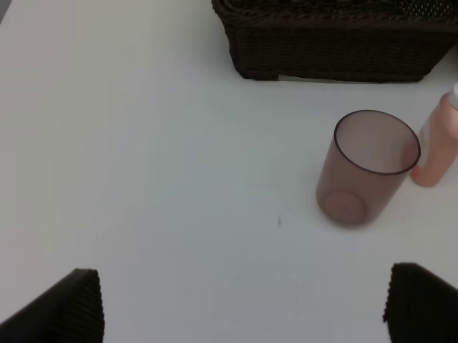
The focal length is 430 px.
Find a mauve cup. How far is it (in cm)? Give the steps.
Pixel: (374, 149)
Endpoints: (351, 224), (386, 113)
Apparent size = √((386 − 351)² + (224 − 113)²) = 116 px
Actual size ≈ 11.0 cm
Depth = focal length × actual size ÷ apparent size = 430 × 11.0 ÷ 116 = 40.8 cm
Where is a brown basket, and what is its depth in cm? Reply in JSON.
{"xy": [363, 41], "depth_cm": 49.0}
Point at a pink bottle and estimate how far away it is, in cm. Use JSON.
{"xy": [438, 136], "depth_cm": 42.5}
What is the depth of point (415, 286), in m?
0.10
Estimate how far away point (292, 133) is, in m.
0.51
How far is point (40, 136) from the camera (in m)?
0.49
